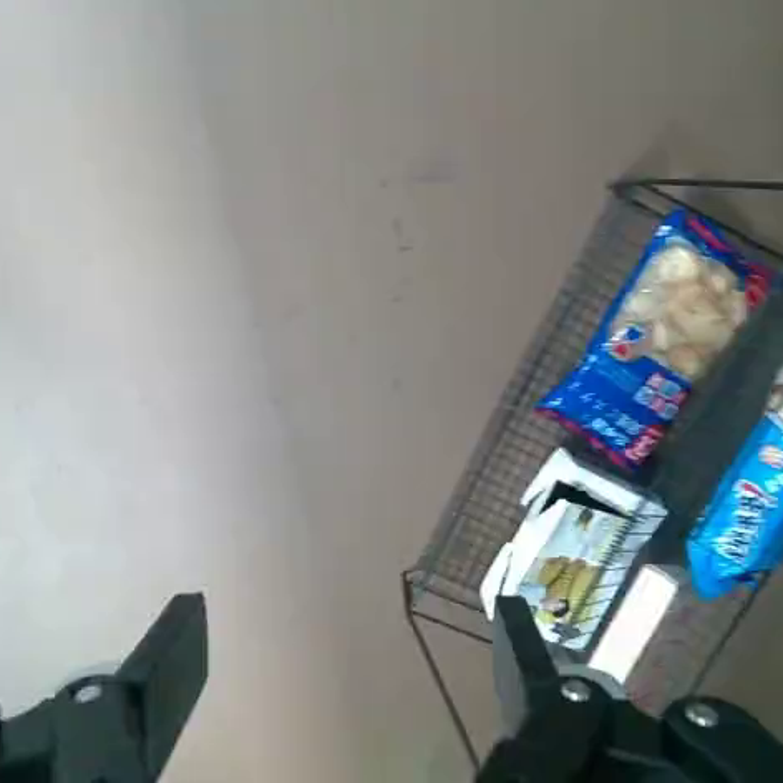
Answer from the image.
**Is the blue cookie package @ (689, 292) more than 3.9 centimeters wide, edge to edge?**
yes

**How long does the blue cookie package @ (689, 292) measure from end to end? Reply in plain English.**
The estimated length of the blue cookie package @ (689, 292) is 19.0 centimeters.

